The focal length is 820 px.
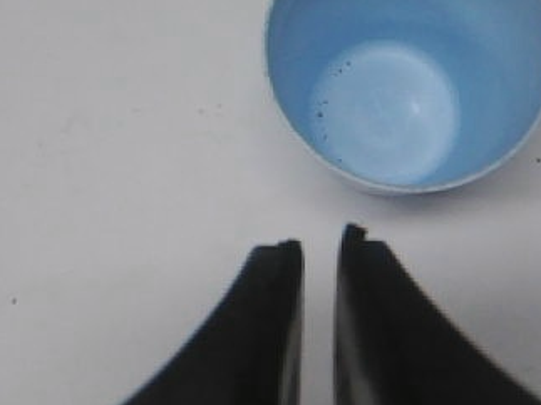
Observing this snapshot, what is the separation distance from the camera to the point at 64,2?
0.971 feet

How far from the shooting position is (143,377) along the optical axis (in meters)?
0.281

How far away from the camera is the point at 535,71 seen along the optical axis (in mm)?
215

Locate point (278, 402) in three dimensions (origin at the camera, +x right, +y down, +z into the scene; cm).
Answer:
(0.1, 2.1, 9.2)

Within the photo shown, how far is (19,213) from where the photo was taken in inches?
11.35

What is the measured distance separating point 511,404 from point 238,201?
0.213 metres

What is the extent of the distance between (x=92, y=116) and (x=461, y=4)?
0.437 feet

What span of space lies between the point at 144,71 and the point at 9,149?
53 mm

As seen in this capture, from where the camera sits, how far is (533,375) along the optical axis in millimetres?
275

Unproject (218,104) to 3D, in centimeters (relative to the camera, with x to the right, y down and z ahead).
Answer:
(-1.8, -3.5, 29.0)

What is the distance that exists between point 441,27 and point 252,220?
9.1cm

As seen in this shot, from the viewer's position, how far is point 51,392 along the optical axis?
28.1 cm

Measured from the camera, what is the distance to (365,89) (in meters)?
0.287

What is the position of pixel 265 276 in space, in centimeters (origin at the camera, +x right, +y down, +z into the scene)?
(-0.1, 1.0, 11.0)

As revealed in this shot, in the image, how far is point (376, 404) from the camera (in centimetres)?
8.7

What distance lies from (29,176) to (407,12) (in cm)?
14.1

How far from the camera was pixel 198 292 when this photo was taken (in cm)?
28.3

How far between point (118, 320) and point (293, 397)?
17.9 centimetres
